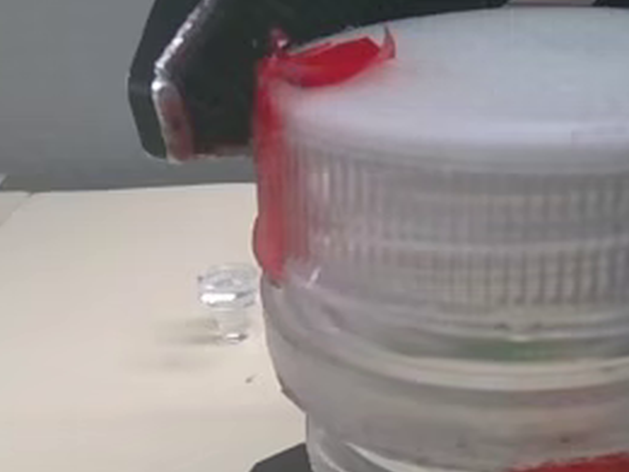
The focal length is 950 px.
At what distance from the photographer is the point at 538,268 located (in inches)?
2.05

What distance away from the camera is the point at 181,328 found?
17.77 inches

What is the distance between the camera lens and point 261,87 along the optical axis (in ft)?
0.213

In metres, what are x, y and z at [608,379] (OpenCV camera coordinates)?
(0.017, 0.008, 0.053)

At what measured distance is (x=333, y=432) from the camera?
0.062 metres

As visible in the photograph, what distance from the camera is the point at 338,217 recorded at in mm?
57

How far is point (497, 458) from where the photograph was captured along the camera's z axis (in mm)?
56

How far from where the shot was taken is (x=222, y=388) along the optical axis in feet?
1.305

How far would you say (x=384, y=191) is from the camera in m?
0.055

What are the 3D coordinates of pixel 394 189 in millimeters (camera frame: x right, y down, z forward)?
(5, -3, 54)

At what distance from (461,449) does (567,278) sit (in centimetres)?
1.3

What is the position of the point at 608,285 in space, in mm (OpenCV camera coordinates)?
(16, 3, 52)

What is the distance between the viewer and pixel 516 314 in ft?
0.173
